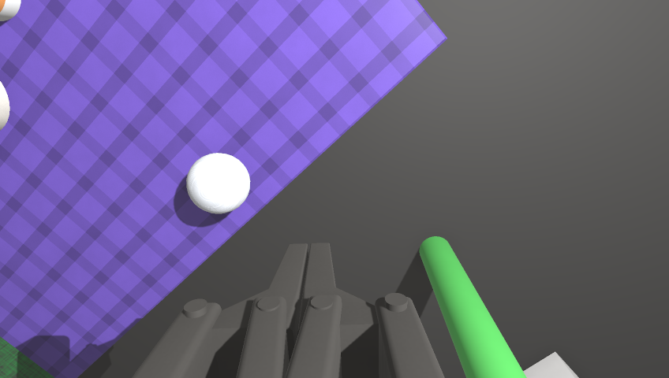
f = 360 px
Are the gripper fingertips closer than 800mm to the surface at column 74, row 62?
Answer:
yes
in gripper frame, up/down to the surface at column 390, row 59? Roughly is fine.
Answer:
Just 77mm up.
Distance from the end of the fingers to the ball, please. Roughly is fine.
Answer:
Looks like 222mm.
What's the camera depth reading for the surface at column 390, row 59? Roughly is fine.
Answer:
Maybe 326mm.
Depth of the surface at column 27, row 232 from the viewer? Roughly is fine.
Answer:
I'd estimate 396mm.
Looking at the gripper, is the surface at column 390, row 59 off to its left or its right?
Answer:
Right, judging by the image.
